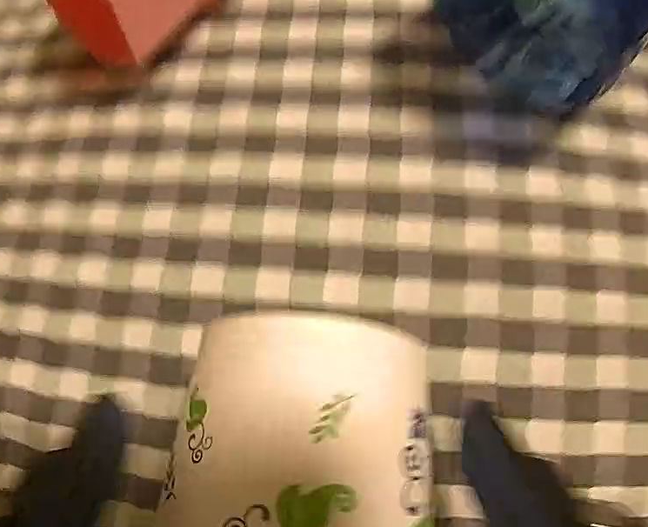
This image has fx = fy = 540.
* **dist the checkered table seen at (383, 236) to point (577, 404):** 75 mm
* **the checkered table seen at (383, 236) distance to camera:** 156 mm
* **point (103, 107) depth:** 181 mm
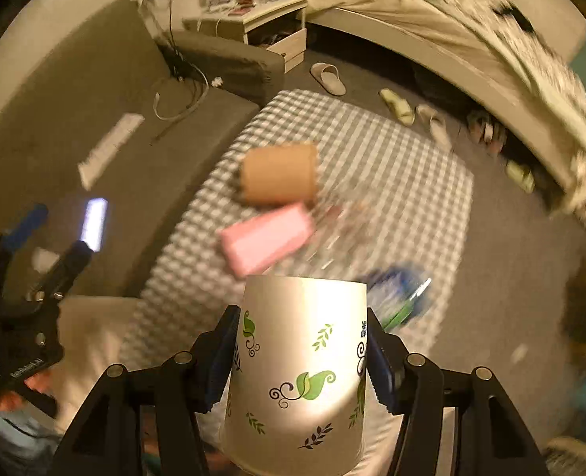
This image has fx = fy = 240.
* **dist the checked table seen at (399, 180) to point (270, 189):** 205 mm
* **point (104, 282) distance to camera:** 516 mm
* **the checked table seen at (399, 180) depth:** 349 mm
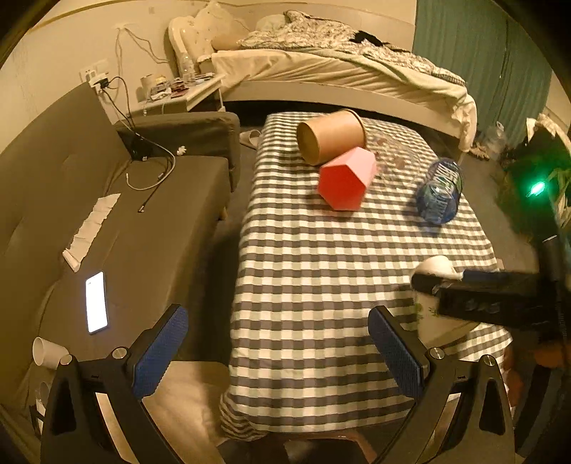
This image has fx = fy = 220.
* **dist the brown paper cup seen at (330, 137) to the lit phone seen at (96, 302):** 613 mm
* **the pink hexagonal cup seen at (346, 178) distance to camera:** 240 mm
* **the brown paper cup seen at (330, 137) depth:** 281 mm
